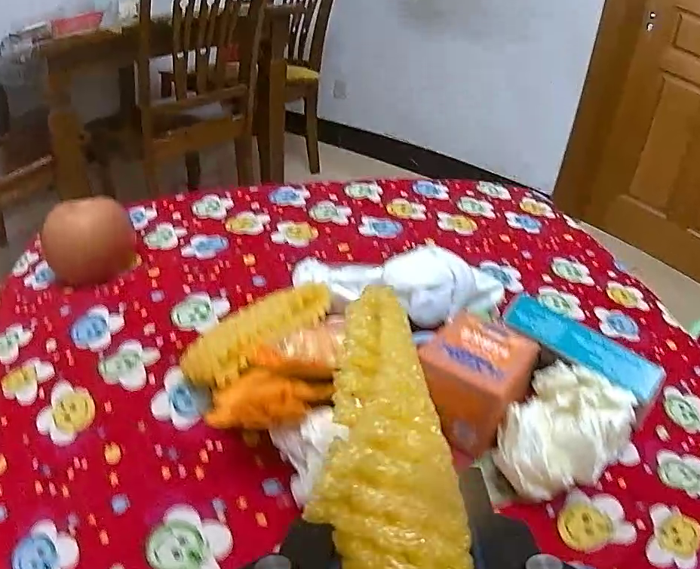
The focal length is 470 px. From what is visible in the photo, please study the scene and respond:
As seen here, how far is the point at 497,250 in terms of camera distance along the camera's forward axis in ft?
1.226

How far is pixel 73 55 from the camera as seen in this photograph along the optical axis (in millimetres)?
848

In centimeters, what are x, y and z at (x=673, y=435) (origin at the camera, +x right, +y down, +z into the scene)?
(18.8, 8.3, 21.3)

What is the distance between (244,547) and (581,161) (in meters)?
1.717

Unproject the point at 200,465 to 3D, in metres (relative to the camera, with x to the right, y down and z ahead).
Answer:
(-0.072, 0.081, 0.197)

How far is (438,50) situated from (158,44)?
1162 mm

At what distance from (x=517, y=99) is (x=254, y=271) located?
1597 millimetres

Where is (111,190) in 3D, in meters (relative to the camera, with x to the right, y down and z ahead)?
(-0.809, -0.341, 1.406)

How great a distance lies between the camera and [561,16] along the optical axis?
1326 millimetres

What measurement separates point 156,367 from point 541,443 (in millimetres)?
206

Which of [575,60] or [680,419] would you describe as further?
[575,60]

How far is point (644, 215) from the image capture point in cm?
158.8

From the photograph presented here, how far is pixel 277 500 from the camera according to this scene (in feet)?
0.604

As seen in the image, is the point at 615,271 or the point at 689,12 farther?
the point at 689,12

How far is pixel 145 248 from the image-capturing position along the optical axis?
1.185 feet

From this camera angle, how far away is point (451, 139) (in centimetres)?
185.8

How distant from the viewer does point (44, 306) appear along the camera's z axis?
29.4 centimetres

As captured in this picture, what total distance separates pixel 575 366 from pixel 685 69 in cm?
174.9

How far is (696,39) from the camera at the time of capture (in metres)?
1.172

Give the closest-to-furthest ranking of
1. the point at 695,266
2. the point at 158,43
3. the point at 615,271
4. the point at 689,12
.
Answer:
the point at 615,271
the point at 158,43
the point at 689,12
the point at 695,266

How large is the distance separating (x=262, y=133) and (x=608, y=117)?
1.254 m

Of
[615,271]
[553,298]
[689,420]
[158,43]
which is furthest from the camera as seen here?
[158,43]
